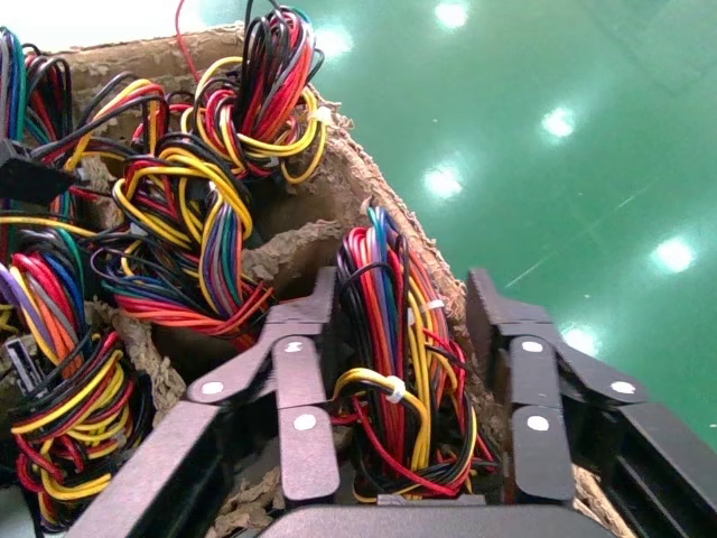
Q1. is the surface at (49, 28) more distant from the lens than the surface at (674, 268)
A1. no

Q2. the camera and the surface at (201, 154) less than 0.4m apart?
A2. yes

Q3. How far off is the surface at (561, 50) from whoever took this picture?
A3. about 1.79m

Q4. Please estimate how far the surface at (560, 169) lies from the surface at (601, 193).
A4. about 0.14m

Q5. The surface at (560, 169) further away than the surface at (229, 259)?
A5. yes

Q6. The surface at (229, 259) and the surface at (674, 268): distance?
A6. about 1.55m

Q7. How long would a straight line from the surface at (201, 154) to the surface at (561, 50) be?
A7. about 1.98m

